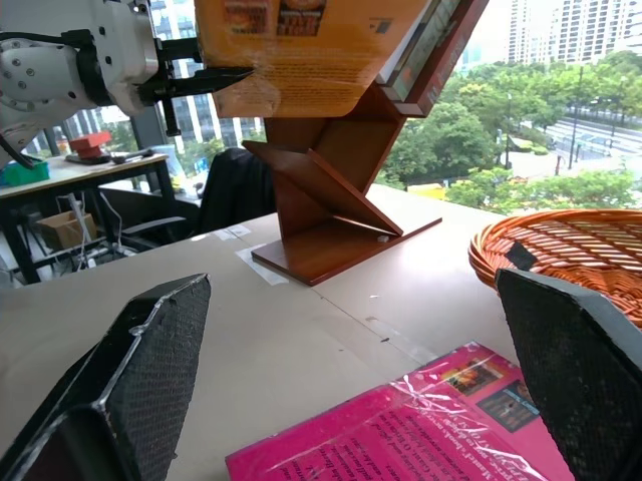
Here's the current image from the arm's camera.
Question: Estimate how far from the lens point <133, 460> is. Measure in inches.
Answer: 2.4

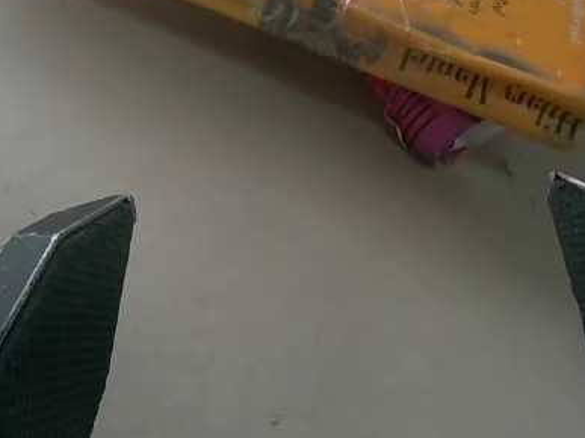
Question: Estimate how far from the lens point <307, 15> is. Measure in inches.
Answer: 6.9

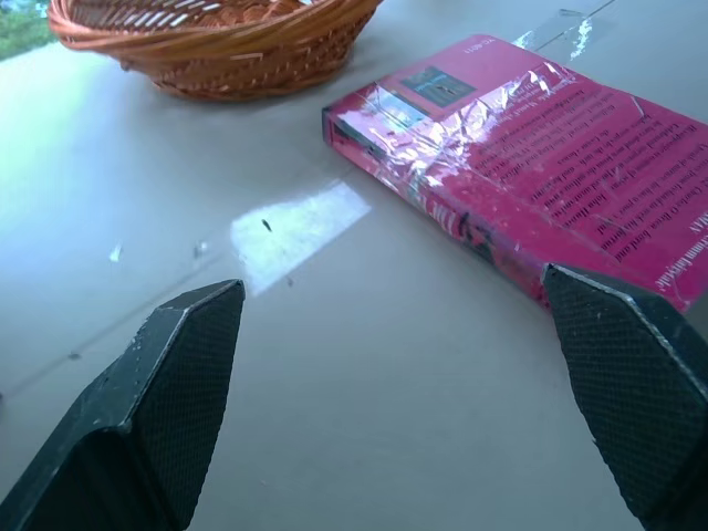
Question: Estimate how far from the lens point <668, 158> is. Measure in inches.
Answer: 8.0

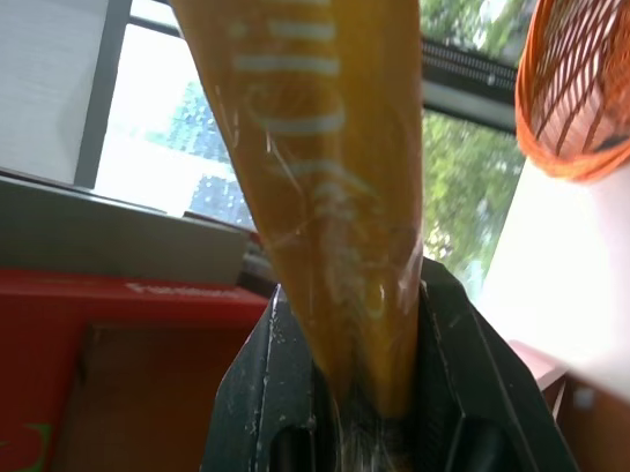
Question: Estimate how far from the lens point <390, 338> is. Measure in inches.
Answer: 2.5

